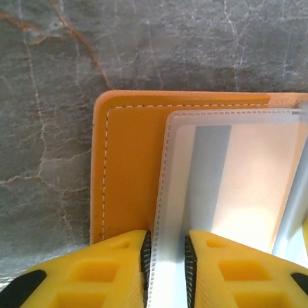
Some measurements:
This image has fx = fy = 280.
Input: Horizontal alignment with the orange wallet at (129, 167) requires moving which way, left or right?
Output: Left
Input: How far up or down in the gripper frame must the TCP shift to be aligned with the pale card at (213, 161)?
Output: Up: 0.027 m
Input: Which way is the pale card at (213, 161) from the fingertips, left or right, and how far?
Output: Right: 0.014 m
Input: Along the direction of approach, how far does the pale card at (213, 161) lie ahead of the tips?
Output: About 0.008 m
